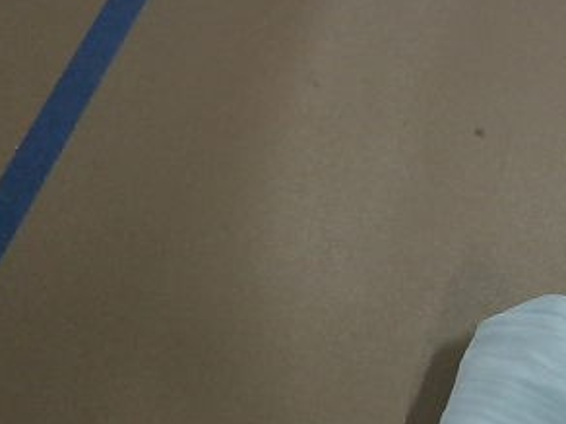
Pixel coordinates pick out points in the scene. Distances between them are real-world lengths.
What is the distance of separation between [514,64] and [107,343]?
17.9 cm

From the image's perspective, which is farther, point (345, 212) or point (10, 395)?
point (345, 212)

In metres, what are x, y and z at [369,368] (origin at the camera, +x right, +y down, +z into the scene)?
(0.025, 0.045, 0.256)

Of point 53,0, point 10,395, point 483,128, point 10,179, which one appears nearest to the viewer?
point 10,395

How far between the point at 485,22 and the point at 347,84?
0.220 ft

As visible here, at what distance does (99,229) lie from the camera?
0.248 metres

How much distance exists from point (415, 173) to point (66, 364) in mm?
125

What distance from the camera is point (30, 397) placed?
224 millimetres

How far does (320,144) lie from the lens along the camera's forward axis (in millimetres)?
283

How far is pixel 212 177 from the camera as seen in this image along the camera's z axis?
26.5cm

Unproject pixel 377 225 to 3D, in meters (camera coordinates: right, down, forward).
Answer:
(0.029, 0.004, 0.277)

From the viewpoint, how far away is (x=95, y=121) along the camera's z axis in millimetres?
261

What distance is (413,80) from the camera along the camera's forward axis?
306 millimetres

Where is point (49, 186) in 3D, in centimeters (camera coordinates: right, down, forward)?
(-6.2, -0.6, 24.9)

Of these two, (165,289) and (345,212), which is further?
(345,212)

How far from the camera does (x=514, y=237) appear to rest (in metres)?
0.292

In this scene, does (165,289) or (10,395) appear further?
(165,289)

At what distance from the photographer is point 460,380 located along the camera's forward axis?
0.260 metres

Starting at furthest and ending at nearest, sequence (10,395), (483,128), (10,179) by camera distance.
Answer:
(483,128)
(10,179)
(10,395)

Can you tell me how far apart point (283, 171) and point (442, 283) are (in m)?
0.060

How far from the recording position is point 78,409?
0.226m

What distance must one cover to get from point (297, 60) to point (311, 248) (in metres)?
0.065

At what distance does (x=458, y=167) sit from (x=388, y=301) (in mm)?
57
